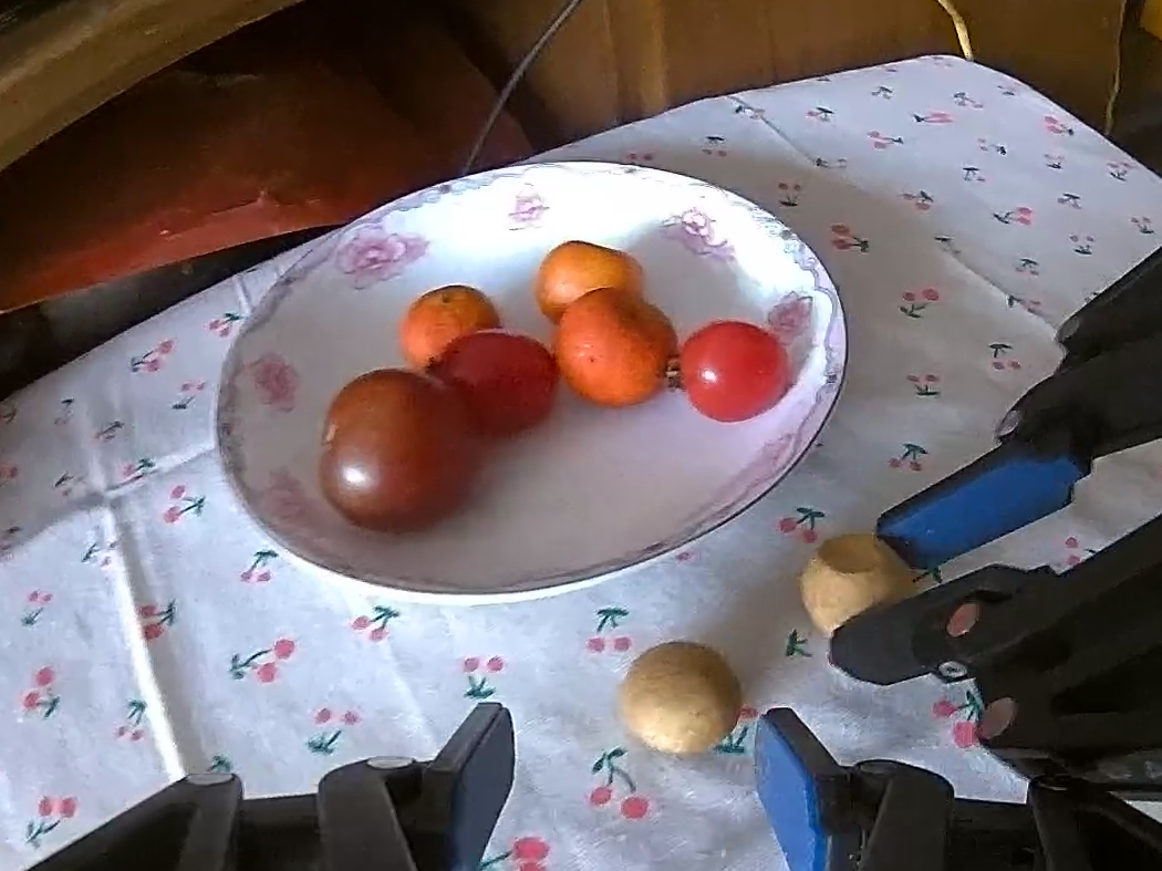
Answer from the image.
The real-world width of the glossy red tomato located at [729, 365] is close to 30 millimeters.
In the real scene, the white floral-rimmed plate located at [601, 490] and the brownish-red tomato located at [397, 446] are separated by 57 millimeters, point to point.
The width across the brownish-red tomato located at [397, 446] works out to 40 millimeters.
